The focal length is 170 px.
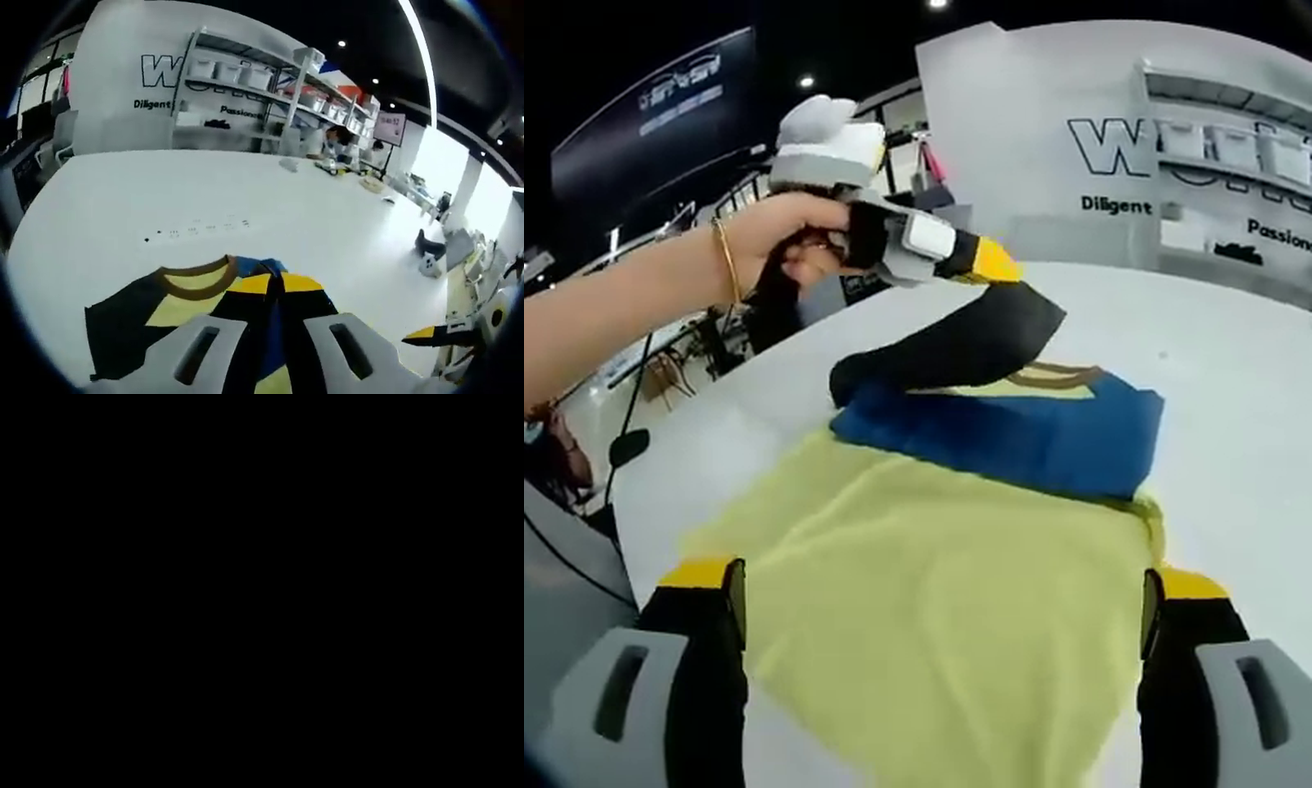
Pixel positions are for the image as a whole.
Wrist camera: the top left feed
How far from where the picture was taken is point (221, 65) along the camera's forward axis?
1485 millimetres

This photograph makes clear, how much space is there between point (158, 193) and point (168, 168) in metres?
0.183

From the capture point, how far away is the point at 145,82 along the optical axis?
4.776 ft

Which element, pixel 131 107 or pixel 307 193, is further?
pixel 131 107

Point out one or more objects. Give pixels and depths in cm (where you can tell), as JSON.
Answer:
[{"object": "table", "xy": [246, 189], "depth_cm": 56.3}, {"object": "collar", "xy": [196, 275], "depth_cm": 24.4}, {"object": "grey shoulder", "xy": [122, 327]}]

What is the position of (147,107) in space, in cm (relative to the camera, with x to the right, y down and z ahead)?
(-154.8, -117.1, 165.1)

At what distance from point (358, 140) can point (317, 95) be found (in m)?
1.754

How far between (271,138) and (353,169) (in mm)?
1195

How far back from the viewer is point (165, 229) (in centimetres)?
30.9

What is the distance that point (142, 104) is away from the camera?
1.590m

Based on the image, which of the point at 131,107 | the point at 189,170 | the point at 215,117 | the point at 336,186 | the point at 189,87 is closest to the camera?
the point at 189,170

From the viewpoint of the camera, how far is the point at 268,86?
2.462 metres

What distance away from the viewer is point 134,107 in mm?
1520

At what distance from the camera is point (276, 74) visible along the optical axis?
2366 mm

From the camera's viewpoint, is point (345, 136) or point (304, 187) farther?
point (345, 136)

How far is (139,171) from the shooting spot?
1.569 feet

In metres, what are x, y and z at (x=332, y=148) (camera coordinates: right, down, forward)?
(0.705, -0.515, 1.727)

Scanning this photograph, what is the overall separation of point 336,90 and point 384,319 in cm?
324.6
